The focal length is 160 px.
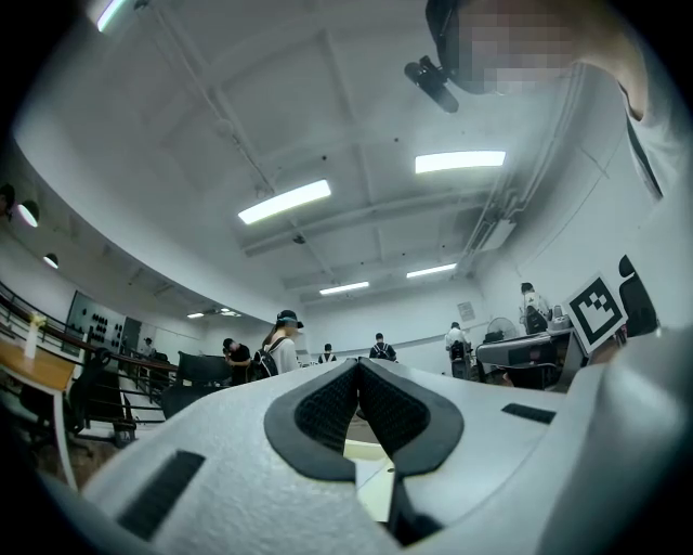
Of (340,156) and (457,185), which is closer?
(340,156)

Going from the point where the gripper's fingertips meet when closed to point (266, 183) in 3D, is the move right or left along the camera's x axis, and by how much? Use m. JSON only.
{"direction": "left", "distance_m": 1.014}

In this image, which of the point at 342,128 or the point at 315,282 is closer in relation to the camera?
the point at 342,128

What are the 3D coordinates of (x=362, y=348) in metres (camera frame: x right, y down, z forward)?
(0.249, 2.085, 4.623)

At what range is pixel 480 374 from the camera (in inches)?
118.07

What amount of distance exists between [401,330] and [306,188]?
432.1 cm

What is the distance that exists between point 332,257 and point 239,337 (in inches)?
199.72

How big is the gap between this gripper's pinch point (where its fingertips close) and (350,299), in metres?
5.231

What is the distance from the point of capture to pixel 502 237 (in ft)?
8.994

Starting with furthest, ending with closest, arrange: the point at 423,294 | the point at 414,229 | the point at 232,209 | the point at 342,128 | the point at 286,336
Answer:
the point at 423,294, the point at 414,229, the point at 232,209, the point at 342,128, the point at 286,336

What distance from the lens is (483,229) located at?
2.762 meters

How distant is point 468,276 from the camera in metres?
4.697

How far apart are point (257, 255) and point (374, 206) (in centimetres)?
262.0

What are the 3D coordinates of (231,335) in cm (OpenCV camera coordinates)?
(-500.2, 235.0, 559.6)

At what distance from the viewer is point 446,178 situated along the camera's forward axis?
2374mm

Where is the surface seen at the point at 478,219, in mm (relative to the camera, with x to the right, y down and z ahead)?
(2806, -1325, 3080)

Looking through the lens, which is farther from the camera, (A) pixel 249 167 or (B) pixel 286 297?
(B) pixel 286 297

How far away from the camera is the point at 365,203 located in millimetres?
2792

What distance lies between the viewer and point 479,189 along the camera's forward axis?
2339mm

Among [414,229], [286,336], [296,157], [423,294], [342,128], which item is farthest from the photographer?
[423,294]

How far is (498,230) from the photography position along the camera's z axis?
2.541m

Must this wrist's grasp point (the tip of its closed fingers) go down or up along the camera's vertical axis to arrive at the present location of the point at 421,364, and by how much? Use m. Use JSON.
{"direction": "down", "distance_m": 2.374}

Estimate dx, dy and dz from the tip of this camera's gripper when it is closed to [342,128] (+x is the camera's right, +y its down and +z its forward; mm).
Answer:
(-154, -2031, 1613)

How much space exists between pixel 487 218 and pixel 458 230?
863 mm

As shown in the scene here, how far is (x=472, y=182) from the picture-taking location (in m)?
2.391

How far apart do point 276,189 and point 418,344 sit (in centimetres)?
499.8

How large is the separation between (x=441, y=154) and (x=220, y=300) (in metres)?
3.841
